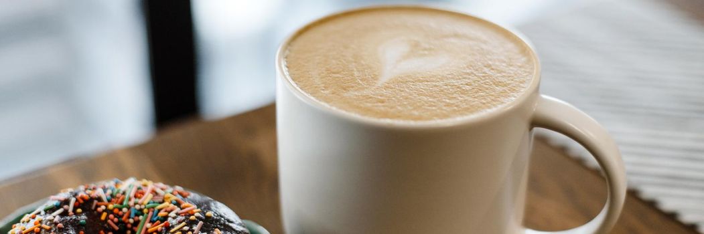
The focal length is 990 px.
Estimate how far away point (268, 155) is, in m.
0.45
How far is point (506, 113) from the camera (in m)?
0.31
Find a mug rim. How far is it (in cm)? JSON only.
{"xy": [406, 122], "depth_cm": 30.5}
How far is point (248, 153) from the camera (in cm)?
44.6
